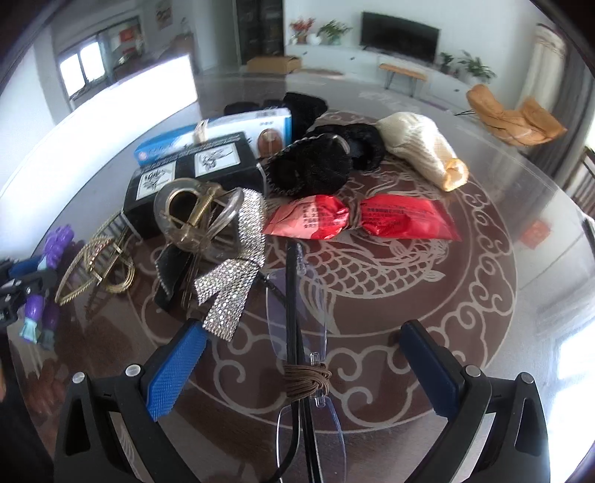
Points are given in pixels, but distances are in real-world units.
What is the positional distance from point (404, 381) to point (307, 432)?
5.3 centimetres

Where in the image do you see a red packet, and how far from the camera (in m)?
(364, 219), 0.111 m

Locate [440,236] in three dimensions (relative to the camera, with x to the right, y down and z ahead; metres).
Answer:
(0.078, -0.011, 0.111)

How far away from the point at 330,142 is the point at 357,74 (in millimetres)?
2820

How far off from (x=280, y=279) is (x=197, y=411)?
85 mm

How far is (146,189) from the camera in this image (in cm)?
11.9

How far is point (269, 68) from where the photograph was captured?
6.840 ft

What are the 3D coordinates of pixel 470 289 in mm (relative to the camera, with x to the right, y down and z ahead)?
(111, 22, 118)

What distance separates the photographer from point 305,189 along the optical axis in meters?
0.13

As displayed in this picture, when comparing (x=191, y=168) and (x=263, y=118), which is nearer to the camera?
(x=191, y=168)

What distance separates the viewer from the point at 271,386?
0.09 metres

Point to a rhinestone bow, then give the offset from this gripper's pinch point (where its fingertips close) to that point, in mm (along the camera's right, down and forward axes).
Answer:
(231, 282), offset (-29, -26, -41)

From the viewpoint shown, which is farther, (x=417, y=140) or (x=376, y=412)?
(x=417, y=140)

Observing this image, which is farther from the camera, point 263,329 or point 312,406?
point 263,329

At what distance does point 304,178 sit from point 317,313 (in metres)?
0.07

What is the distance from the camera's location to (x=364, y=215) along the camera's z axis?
0.365 feet

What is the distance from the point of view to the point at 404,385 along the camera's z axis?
0.09 m

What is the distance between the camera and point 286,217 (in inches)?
4.48

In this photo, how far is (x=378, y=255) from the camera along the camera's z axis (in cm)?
13.3
